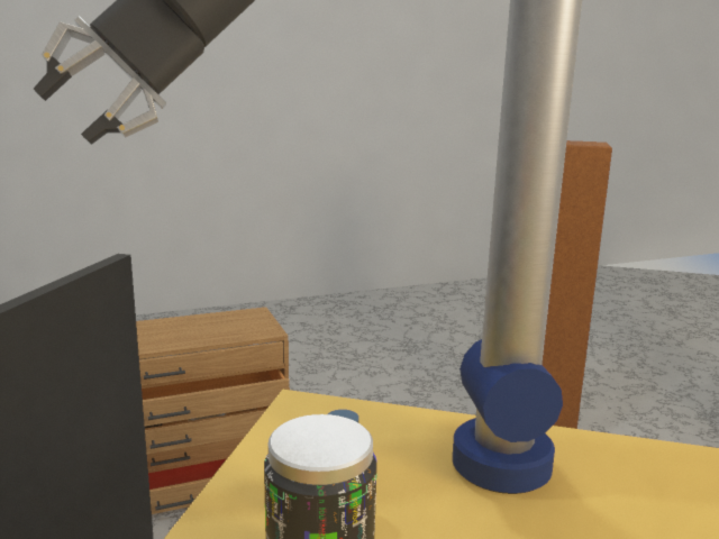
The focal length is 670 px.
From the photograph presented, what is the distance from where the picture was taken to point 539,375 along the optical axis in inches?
26.13

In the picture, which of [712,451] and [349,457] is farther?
[712,451]

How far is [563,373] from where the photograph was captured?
222.4 centimetres

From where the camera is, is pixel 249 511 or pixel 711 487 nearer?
pixel 249 511

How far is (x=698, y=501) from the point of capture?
68.8 cm

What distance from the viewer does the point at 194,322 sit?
7.090 feet

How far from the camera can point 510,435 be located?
679mm

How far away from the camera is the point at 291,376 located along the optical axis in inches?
113.69

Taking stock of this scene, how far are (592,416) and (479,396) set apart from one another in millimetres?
2125

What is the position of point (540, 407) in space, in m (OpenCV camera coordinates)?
(0.181, 0.138, 0.674)

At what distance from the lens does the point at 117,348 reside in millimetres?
911

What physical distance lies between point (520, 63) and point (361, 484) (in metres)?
0.384

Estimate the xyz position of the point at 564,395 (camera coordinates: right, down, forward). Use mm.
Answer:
(683, 421, 2244)

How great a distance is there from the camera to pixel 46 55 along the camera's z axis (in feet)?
1.864

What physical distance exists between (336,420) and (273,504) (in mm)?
83

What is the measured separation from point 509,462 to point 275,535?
0.912 feet

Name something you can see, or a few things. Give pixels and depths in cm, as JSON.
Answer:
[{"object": "jar", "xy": [320, 480], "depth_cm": 48.7}]
